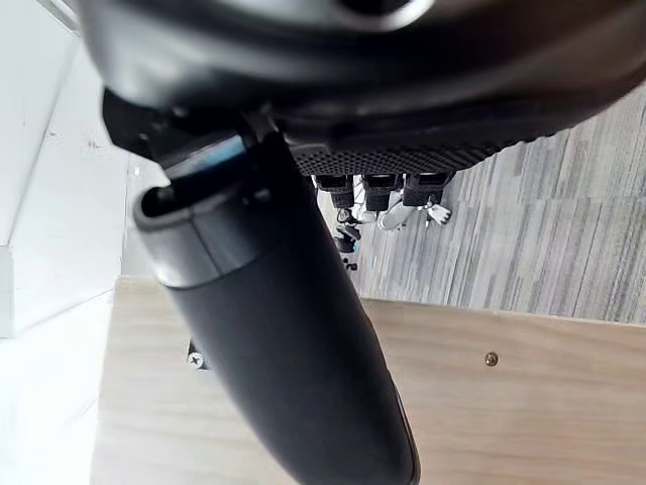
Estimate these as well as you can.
> Give the 3D distance separating the surface at (473, 186) and the surface at (588, 176). Give it in metres. Digits only.
0.458
> Give me the range from the camera to the surface at (550, 76). Give it in metres. Digits only.
0.046
> Is the surface at (578, 212) further away from the camera than the surface at (253, 63)?
yes
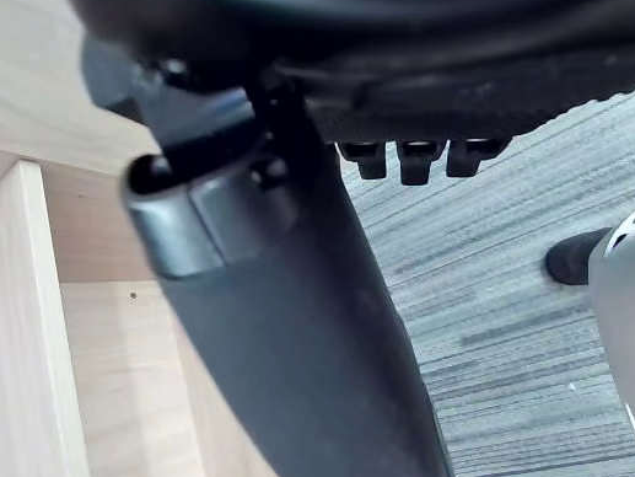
> Give the 3D distance separating the surface at (356, 423) and the surface at (35, 1). Give it in metres. Digits only.
0.338
> Give me the range from the camera to the surface at (356, 423). Give it in metres. Digits only.
0.061
> Is the surface at (459, 285) further away from the camera than the surface at (565, 225)?
yes
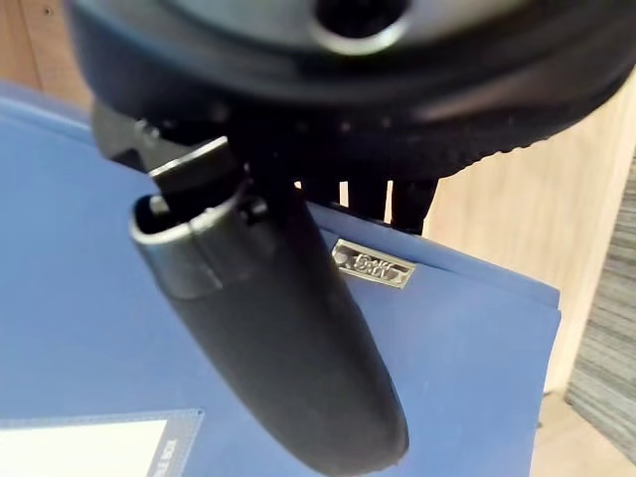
> Give the 3D distance separating the surface at (69, 292) and the surface at (33, 317). Give it in metres. Digits only.
0.011
> Give me the range from the camera to the surface at (69, 292). Give it in metres. Digits only.
0.077
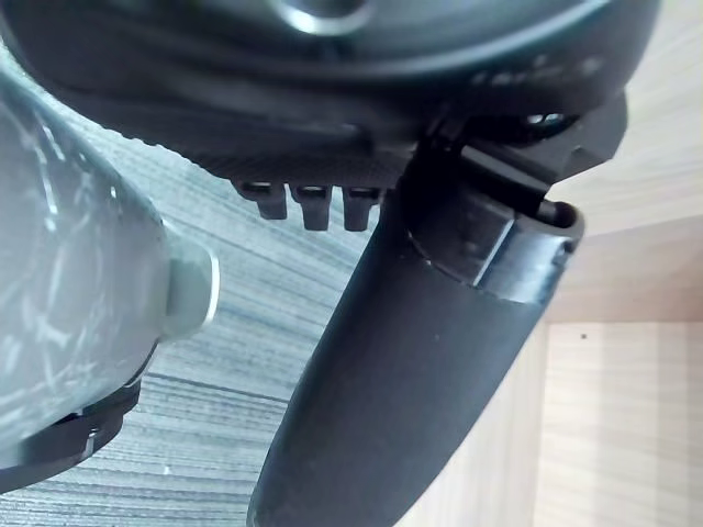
> Give the 3D distance separating the surface at (31, 146) and the surface at (193, 509). Give it in metres. Digits only.
0.478
> Give me the range from the camera to the surface at (272, 486). Give it in metres. Digits only.
0.067
